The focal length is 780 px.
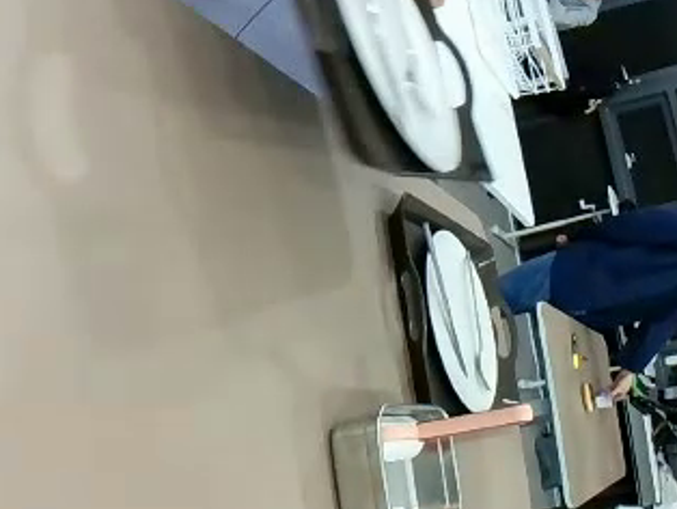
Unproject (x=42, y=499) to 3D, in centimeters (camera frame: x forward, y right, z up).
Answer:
(39.1, -16.4, -12.9)

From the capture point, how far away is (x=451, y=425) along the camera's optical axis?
0.738 metres

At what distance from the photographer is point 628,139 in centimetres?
431.4

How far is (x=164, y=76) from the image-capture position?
60.3 centimetres

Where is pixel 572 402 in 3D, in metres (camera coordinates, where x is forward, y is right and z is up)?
(2.231, 0.696, -0.434)

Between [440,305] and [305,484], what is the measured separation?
1.375ft

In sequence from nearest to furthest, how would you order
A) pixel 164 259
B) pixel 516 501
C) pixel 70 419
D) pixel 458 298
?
pixel 70 419
pixel 164 259
pixel 458 298
pixel 516 501

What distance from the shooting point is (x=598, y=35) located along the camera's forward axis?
174.80 inches

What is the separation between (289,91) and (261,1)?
1997 millimetres

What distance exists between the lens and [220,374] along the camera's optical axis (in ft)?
1.880

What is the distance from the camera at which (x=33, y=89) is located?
0.467 metres

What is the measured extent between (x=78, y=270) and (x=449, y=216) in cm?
77.8

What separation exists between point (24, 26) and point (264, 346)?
313 millimetres

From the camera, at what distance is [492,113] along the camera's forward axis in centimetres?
165.0

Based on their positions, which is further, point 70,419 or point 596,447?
point 596,447

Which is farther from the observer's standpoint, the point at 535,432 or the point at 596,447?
the point at 596,447

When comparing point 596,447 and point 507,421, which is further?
point 596,447

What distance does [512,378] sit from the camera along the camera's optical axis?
121.8cm

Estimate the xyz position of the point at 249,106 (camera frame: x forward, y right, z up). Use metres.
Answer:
(0.711, -0.083, 0.136)

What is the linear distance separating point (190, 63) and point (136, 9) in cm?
7.1

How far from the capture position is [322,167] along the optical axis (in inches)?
32.47

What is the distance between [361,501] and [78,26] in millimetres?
449

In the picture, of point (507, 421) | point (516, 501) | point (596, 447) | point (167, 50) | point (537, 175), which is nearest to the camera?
point (167, 50)
